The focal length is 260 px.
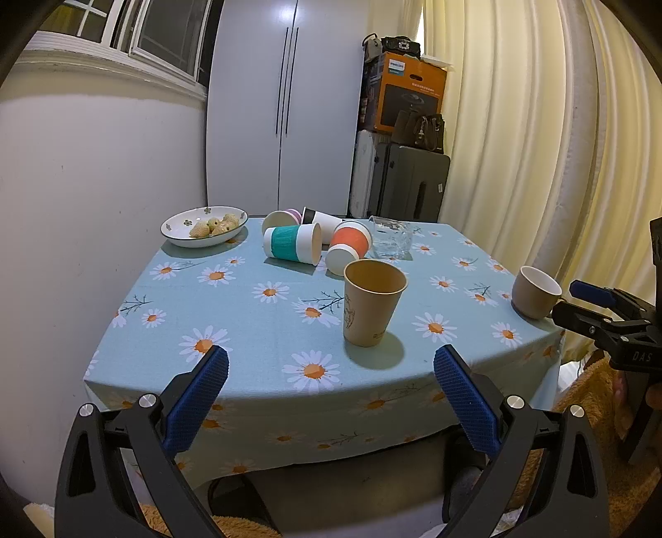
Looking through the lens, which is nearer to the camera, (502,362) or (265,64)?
(502,362)

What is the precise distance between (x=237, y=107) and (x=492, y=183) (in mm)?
1546

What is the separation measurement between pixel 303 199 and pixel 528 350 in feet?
5.395

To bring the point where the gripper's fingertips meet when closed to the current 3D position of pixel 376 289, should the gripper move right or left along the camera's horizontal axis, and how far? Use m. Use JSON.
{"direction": "right", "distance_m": 0.054}

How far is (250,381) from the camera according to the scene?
0.241 metres

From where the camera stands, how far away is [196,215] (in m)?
0.570

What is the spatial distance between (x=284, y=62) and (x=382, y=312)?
1708 mm

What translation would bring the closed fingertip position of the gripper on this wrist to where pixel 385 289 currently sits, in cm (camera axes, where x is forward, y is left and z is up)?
(17.4, -6.4, 2.0)

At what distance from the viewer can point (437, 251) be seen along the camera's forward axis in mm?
572

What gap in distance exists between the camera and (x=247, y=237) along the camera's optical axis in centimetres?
53.3

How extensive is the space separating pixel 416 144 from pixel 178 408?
144.3cm

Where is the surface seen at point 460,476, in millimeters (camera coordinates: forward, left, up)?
(416, -307, -476)

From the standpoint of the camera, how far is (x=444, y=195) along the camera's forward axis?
1.368 m

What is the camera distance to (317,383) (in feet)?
0.821

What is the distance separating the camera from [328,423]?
27.9 cm

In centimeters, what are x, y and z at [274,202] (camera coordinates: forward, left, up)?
(169.6, 40.7, 51.7)

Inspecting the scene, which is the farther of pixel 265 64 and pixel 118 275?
pixel 265 64

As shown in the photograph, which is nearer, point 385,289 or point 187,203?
point 385,289

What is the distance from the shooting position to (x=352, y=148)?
62.88 inches

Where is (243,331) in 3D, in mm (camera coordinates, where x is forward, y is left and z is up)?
(301, 112, -67)

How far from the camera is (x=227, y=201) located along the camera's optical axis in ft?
5.274

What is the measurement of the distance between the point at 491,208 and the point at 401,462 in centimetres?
115.0

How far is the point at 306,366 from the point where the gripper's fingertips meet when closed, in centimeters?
15.4

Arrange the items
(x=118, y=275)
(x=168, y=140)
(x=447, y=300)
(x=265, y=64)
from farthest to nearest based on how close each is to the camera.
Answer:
(x=265, y=64)
(x=168, y=140)
(x=118, y=275)
(x=447, y=300)

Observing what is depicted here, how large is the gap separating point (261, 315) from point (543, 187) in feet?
3.580

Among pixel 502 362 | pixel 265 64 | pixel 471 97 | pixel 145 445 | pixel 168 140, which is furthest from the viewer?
pixel 265 64

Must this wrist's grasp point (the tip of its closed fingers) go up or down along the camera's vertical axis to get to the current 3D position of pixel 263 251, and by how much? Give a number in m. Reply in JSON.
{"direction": "up", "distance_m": 0.086}
